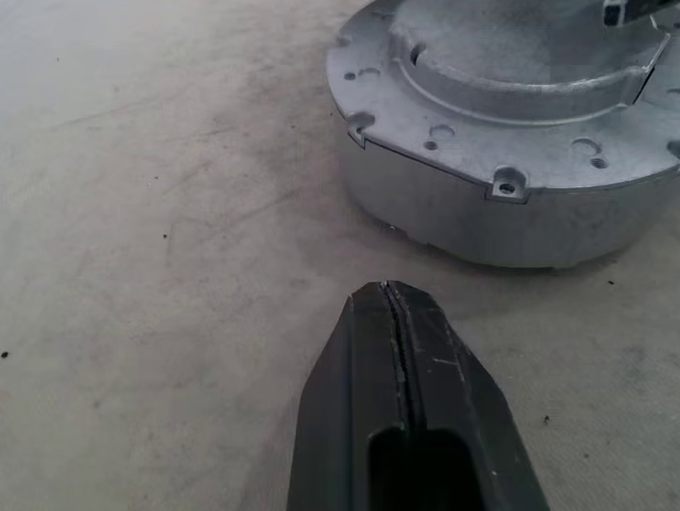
<question>i need the depth for the housing @ (515, 139)</question>
<answer>0.091 m</answer>
<question>How far is pixel (15, 24) from me, looking through this camera?</question>
<answer>0.217 m</answer>
<question>Could you estimate how far pixel (613, 89) is from the camera?</question>
<answer>0.090 m</answer>
<question>What's the z-distance of pixel (161, 55) from the camera?</question>
<answer>0.186 m</answer>
<question>What is the depth separation between pixel (386, 219) and pixel (96, 140), the farther of the two?</question>
<answer>0.040 m</answer>
<question>Estimate how far from the lens pixel (211, 432) is.</question>
<answer>0.086 m</answer>
